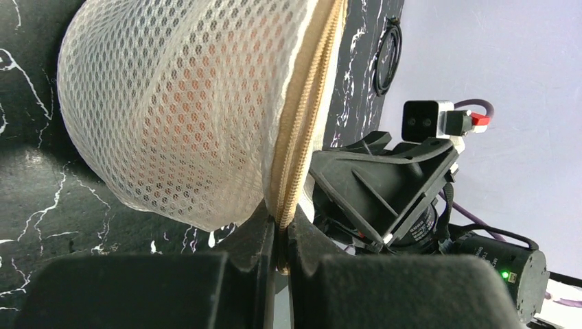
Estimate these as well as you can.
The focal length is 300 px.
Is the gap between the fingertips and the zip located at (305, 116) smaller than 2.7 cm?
no
